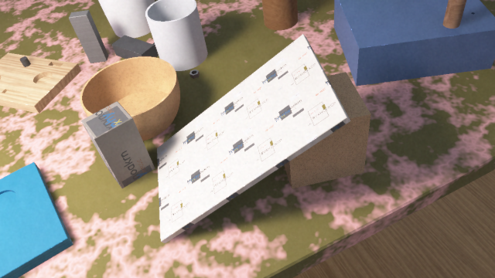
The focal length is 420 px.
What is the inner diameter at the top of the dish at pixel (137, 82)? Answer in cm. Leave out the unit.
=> 12.3
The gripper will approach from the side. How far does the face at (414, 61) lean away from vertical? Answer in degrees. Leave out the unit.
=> 0
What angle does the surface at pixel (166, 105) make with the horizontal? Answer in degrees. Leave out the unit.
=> 88
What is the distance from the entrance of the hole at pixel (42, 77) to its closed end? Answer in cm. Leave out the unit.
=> 0.9
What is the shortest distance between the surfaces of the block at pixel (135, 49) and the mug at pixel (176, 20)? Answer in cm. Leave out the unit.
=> 0.7
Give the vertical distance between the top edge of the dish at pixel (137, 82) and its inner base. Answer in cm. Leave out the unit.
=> 5.1
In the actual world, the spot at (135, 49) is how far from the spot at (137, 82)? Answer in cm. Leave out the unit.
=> 8.4
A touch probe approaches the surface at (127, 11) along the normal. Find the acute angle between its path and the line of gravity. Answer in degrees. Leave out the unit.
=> 87
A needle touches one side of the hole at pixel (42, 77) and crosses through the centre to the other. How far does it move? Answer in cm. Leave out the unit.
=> 3.0
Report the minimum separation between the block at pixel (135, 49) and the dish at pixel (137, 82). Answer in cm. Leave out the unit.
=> 5.9
